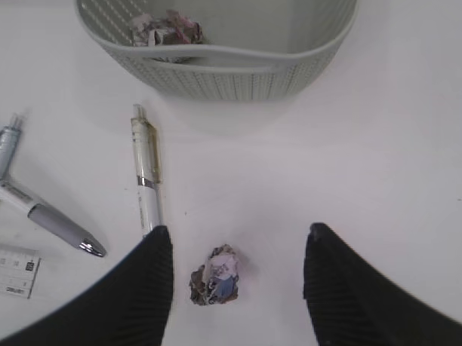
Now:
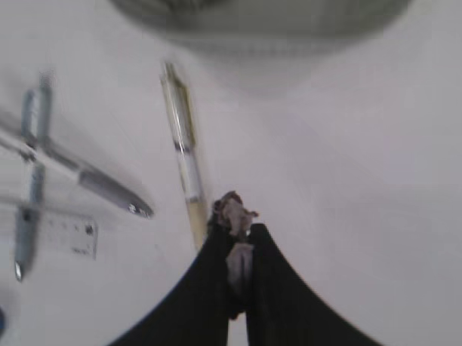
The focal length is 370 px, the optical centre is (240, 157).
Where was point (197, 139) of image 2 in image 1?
[162, 176]
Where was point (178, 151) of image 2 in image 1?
[140, 184]
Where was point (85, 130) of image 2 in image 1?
[48, 166]
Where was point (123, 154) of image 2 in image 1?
[83, 190]
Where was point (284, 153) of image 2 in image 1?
[251, 190]
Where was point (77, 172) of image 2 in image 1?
[29, 205]
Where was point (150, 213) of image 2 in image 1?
[103, 252]
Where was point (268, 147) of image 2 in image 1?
[234, 183]
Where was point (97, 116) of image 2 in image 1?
[62, 152]
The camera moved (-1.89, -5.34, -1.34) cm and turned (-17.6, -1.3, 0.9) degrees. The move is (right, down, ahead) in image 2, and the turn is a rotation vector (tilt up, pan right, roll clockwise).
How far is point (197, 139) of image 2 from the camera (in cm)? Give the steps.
In image 1: (162, 176)
Lens distortion: small
With the camera's turn undone = (162, 176) rotated by (17.6, 1.3, -0.9) degrees = (168, 62)
Shift in y = 62 - 139 = -77 px
Pixels from centre = 62 - 157 = -95 px
Depth = (focal length * move down - pixels from centre * move ahead) / shift = (370 * (-5.34) - (-95) * (-1.34)) / (-77) = (-1975.8 - 127.3) / (-77) = -2103.1 / (-77) = 27.3 cm
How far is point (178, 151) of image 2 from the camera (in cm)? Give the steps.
In image 1: (140, 184)
Lens distortion: small
With the camera's turn undone = (140, 184) rotated by (17.6, 1.3, -0.9) degrees = (146, 70)
Shift in y = 70 - 151 = -81 px
Pixels from centre = 70 - 157 = -87 px
Depth = (focal length * move down - pixels from centre * move ahead) / shift = (370 * (-5.34) - (-87) * (-1.34)) / (-81) = (-1975.8 - 116.58) / (-81) = -2092.38 / (-81) = 25.8 cm
